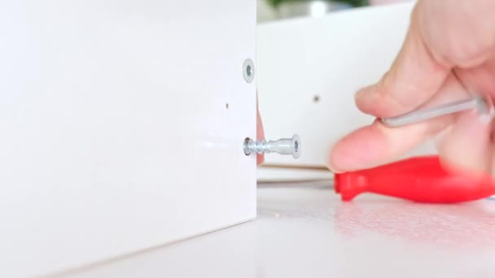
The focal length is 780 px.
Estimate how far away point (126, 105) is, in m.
0.383
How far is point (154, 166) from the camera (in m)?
0.396
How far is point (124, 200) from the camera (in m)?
0.380
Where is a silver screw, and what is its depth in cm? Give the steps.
Location: (273, 146)
Edge pixels: (244, 147), (300, 146)
Size in the image = sqrt((300 - 244)^2 + (147 - 146)^2) = 56 px
Physical size ≈ 3.2 cm
Distance from the camera = focal length * physical size / size in the image = 780 * 3.2 / 56 = 44.6 cm
